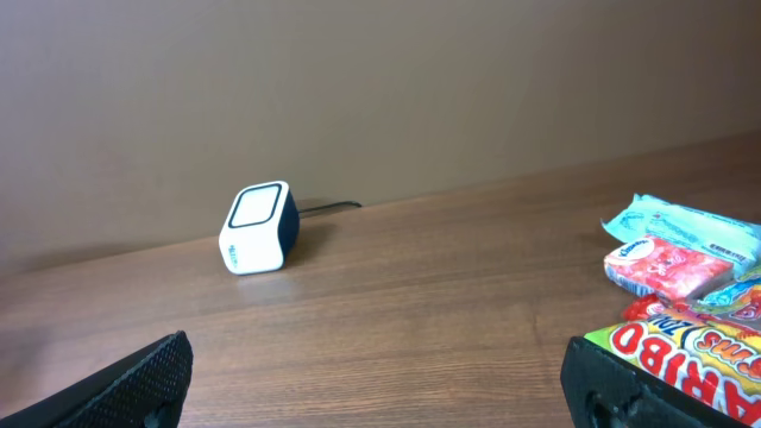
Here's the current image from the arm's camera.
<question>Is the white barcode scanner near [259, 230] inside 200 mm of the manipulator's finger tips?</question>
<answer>nope</answer>
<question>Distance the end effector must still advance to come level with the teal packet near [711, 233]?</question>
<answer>23.2 cm</answer>
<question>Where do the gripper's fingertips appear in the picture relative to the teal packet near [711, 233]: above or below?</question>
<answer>below</answer>
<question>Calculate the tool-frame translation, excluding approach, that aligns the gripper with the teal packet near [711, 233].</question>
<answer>29.6 cm right and 8.7 cm down</answer>
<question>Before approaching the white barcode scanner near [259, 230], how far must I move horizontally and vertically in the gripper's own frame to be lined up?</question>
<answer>15.9 cm left and 16.3 cm down</answer>
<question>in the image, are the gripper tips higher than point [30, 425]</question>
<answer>yep</answer>
